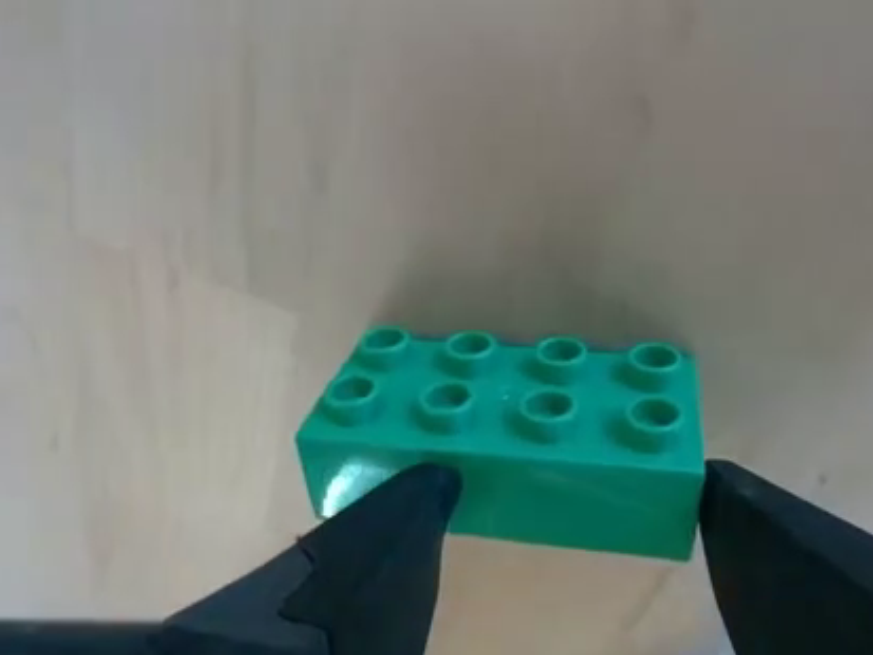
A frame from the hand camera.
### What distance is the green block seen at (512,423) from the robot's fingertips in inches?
0.6 inches.

